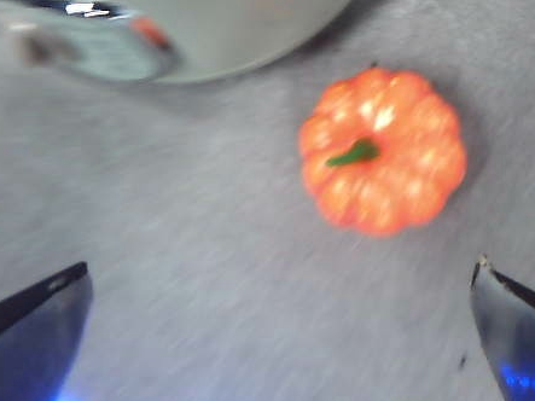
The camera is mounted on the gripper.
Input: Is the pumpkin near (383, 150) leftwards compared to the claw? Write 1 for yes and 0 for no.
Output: 0
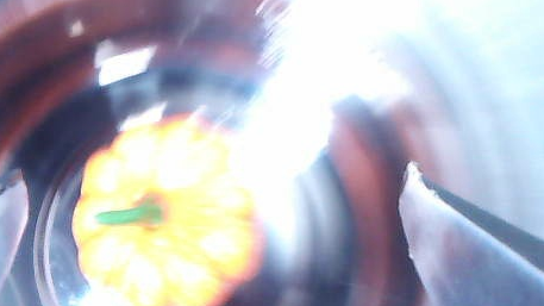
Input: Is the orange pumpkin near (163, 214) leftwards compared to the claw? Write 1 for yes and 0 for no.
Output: 1
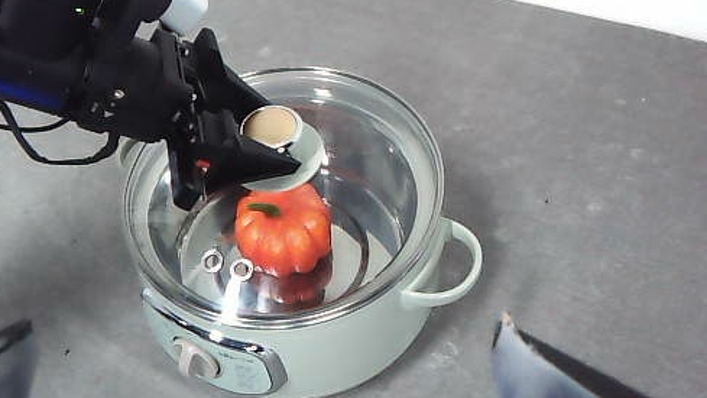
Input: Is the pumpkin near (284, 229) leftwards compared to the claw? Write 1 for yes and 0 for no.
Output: 0
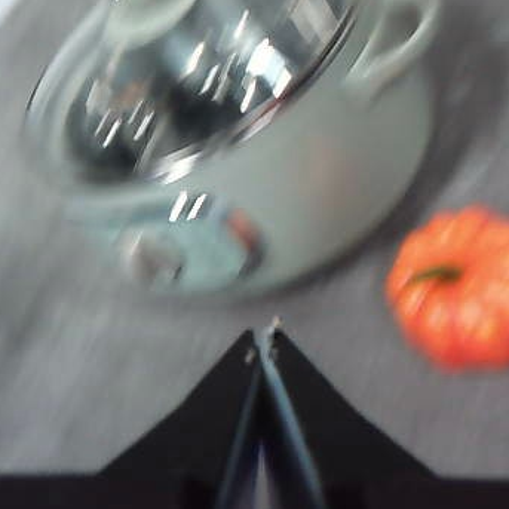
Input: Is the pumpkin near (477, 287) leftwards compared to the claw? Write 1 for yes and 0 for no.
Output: 0
